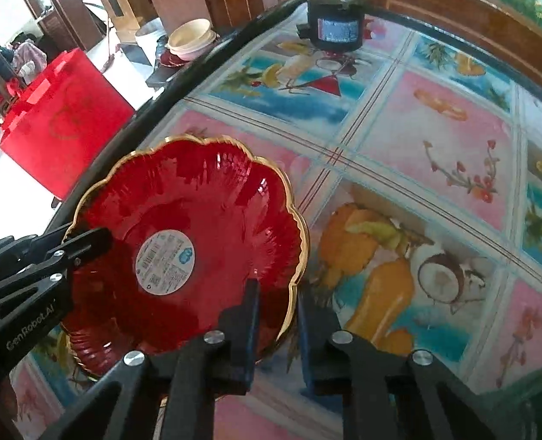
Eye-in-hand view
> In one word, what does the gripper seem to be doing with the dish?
Grasping
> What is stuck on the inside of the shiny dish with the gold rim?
A round whitish sticker
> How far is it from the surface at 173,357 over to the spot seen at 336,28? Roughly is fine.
28 cm
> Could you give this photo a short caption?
Gripper at a scalloped red dish
